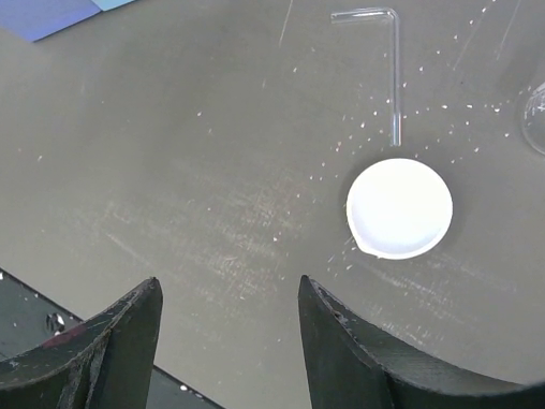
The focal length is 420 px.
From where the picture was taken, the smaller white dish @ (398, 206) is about 28 centimetres away.
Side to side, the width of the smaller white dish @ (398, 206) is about 7 centimetres.
